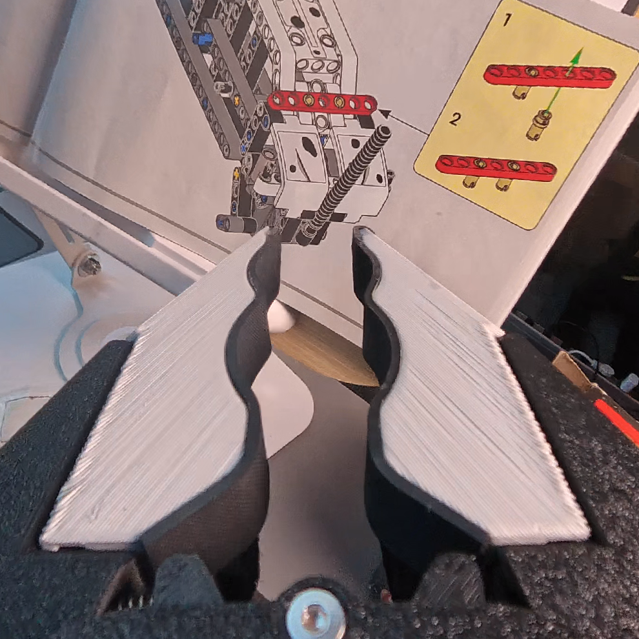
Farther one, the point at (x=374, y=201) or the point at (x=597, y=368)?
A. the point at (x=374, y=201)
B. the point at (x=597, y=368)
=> B.
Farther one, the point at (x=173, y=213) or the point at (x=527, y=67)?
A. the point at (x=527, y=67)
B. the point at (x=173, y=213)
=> B.
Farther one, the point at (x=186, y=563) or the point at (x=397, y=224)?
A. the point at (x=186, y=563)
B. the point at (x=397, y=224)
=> B.
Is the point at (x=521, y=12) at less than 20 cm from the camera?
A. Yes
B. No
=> A.
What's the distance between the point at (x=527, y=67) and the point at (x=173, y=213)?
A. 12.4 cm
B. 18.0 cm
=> A.
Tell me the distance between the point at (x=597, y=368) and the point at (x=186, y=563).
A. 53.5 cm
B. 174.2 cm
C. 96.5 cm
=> B.
